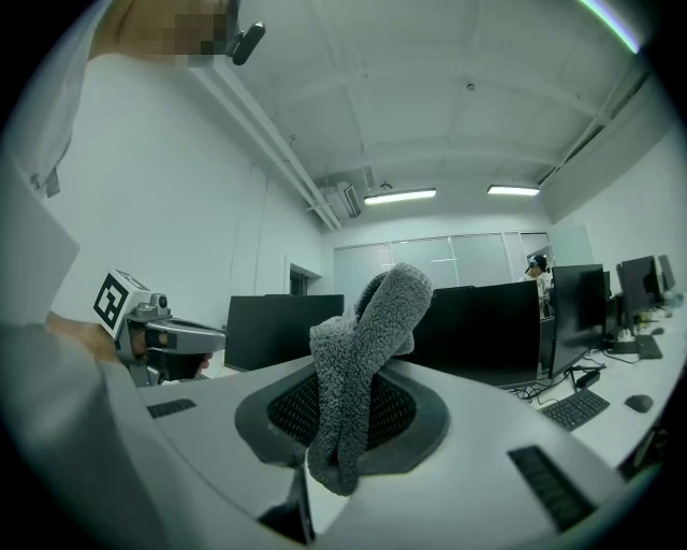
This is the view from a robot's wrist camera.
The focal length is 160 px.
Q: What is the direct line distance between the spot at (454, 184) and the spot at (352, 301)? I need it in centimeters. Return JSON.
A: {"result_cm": 341}
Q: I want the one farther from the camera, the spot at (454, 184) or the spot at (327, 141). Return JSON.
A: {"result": "spot at (454, 184)"}
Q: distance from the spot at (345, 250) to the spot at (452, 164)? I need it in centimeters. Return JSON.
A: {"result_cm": 281}
